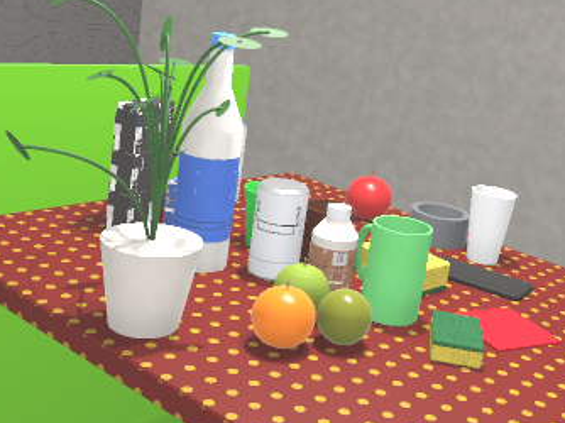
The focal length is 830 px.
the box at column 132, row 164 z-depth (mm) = 1160
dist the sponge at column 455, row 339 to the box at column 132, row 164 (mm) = 505
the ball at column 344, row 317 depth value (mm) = 899
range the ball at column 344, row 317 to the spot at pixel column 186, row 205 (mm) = 277
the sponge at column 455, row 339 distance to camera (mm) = 921
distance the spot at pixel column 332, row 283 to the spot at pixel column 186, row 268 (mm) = 221
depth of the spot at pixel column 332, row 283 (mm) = 1030
